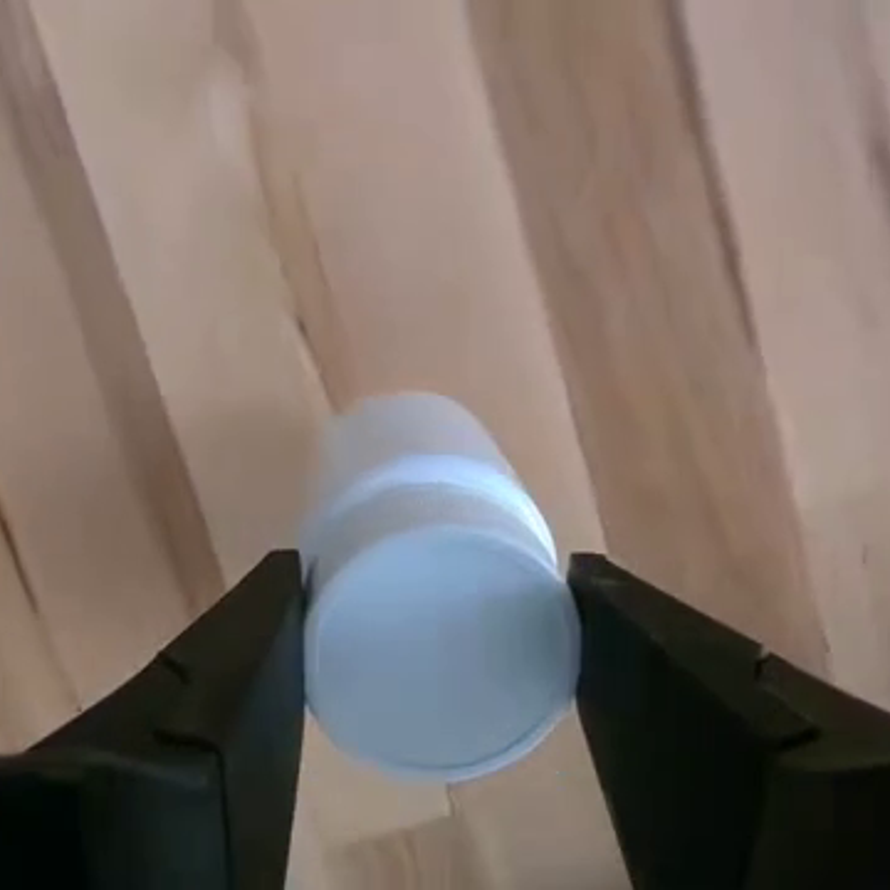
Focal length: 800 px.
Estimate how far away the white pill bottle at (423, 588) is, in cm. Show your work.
Actual size ≈ 3.0 cm
Edge pixels: (309, 593), (563, 582)
Apparent size = √((563 - 309)² + (593 - 582)²) = 254 px
Depth = focal length × actual size / apparent size = 800 × 3.0 / 254 = 9.4 cm
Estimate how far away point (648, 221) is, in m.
0.177
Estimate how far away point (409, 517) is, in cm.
9.6
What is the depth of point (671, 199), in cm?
17.6
